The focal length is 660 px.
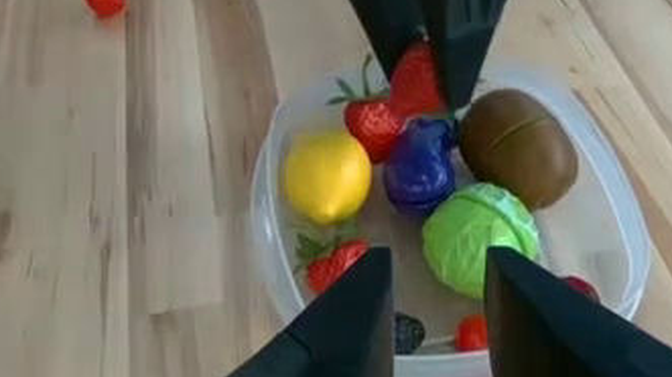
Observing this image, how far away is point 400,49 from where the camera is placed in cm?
29.3

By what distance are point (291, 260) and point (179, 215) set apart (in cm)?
6.4

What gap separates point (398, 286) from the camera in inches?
12.67

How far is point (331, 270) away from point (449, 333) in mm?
63

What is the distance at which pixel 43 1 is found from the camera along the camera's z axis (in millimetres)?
448

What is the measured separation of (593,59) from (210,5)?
26.0 cm

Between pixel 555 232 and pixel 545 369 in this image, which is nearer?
pixel 545 369

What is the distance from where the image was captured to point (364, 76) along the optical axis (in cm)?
40.1

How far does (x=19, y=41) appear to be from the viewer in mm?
422

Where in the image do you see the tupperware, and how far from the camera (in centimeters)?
(616, 252), 33.5 centimeters

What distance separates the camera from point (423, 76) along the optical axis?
0.28m

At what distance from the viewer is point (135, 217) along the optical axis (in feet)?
1.14

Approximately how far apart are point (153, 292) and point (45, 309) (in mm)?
48

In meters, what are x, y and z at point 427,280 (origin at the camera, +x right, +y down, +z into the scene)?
(0.045, 0.045, 0.324)

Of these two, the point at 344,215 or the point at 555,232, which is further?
the point at 555,232

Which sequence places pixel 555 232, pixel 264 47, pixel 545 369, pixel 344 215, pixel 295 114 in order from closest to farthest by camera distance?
pixel 545 369, pixel 344 215, pixel 555 232, pixel 295 114, pixel 264 47

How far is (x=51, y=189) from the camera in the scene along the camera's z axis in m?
0.36

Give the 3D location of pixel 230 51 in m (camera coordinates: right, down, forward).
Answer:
(-0.066, -0.087, 0.422)
